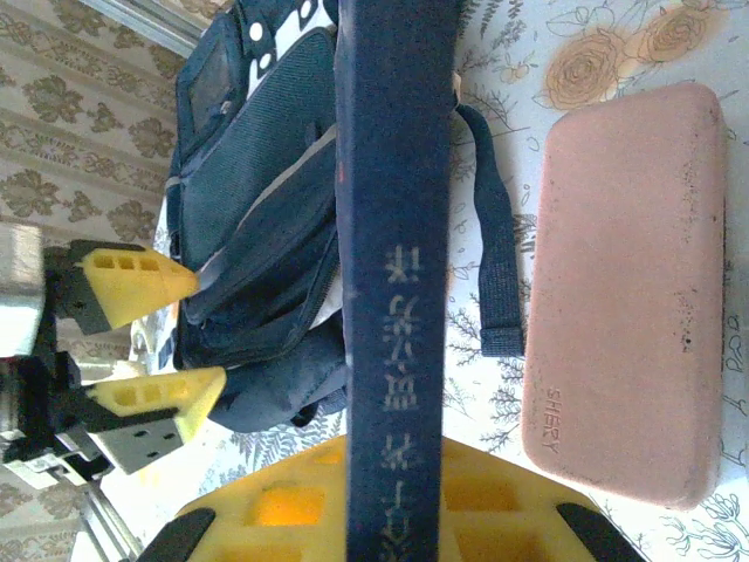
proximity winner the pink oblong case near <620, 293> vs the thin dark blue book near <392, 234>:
thin dark blue book
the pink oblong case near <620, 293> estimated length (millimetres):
158
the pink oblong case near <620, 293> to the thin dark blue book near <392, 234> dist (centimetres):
16
